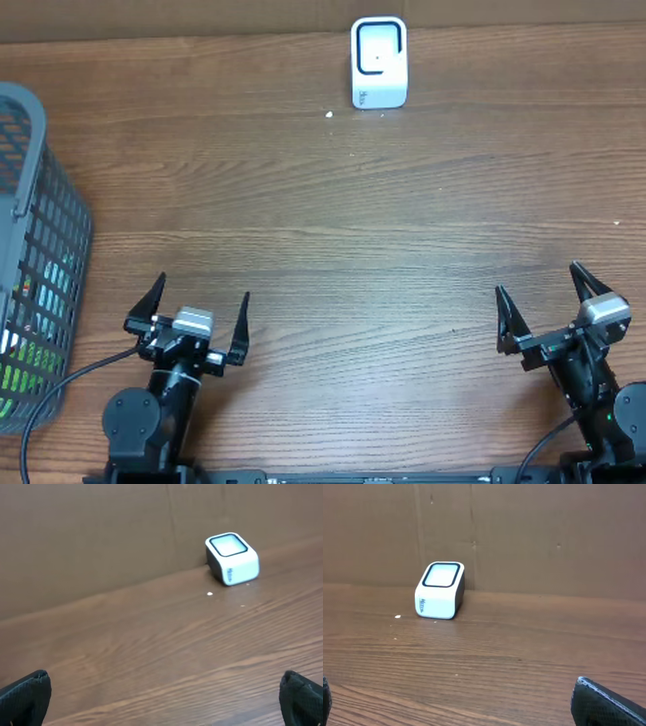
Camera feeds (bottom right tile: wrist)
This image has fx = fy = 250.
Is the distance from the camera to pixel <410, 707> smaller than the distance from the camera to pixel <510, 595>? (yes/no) yes
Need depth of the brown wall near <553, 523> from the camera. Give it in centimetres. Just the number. 57.3
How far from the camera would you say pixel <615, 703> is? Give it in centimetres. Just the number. 7.8
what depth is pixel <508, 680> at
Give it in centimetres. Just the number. 36.9
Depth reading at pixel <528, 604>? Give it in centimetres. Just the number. 59.0
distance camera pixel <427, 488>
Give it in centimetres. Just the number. 58.6
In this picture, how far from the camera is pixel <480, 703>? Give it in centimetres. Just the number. 33.0
